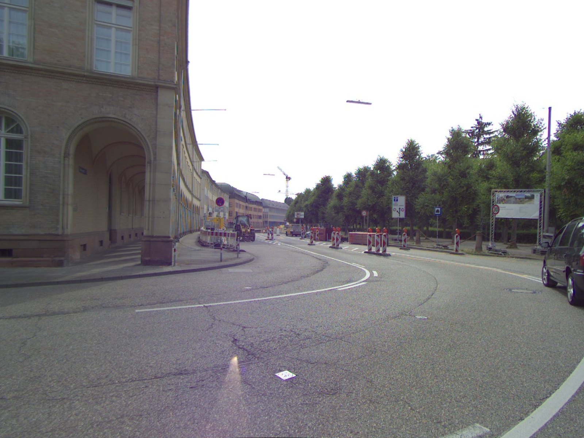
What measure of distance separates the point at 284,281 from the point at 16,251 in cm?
825

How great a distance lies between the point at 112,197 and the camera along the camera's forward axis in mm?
20089

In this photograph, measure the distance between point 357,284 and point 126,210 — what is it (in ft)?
65.7

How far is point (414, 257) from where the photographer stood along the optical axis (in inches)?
714

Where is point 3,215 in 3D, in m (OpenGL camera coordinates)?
(-8.74, 0.11, -10.53)

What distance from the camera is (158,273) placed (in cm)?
1040

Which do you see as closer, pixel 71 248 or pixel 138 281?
pixel 138 281

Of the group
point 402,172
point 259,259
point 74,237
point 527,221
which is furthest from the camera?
point 527,221

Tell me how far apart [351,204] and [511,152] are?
93.3ft

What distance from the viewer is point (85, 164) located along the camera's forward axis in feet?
45.1

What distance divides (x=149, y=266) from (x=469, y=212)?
50.4 m

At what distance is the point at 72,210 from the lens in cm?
1225

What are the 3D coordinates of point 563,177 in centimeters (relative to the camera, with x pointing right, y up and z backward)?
(1563, 228, -2145)

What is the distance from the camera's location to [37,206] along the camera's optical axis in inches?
426

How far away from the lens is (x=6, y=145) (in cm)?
1106

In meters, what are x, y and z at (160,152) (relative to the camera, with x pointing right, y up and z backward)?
(-4.50, 2.16, -12.07)

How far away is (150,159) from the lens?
12010 millimetres

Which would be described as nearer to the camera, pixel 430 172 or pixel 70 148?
pixel 70 148

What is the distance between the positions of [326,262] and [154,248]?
673 centimetres

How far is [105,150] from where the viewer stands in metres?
16.9

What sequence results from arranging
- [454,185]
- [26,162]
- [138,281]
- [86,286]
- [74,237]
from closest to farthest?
[86,286]
[138,281]
[26,162]
[74,237]
[454,185]

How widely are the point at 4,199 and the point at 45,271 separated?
310cm
